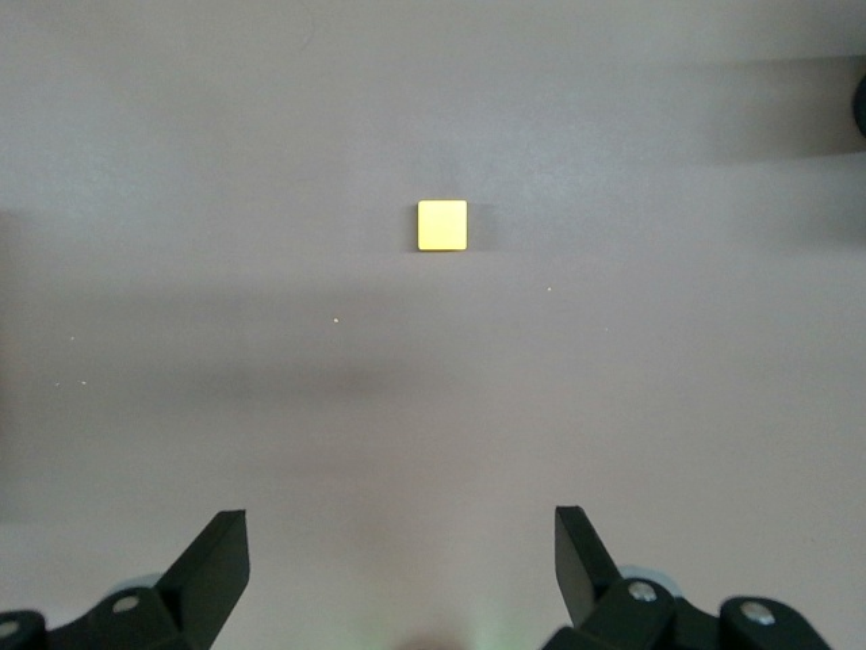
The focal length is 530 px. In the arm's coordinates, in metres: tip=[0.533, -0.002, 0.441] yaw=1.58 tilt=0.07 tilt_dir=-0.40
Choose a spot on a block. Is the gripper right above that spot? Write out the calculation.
Block: at (441, 224)
Going straight down, the gripper lands at: (434, 308)
Offset right in the image: about 0.009 m
Offset up in the image: about 0.094 m
Image right, in the arm's axes = (cos(yaw), sin(yaw)) = (cos(1.58), sin(1.58)) = (-0.009, 1.000)
Image up, in the arm's axes = (-sin(yaw), cos(yaw)) = (-1.000, -0.009)
Move = offset right * image right + offset up * image up = 0.009 * (-0.009, 1.000) + 0.094 * (-1.000, -0.009) = (-0.094, 0.008) m
Goal = tip + move = (0.533, -0.002) + (-0.094, 0.008) = (0.439, 0.006) m
Length of the move = sqrt((-0.094)^2 + 0.008^2) = 0.094 m
Lined up (within 0.02 m)? 0.094 >= 0.02, so no
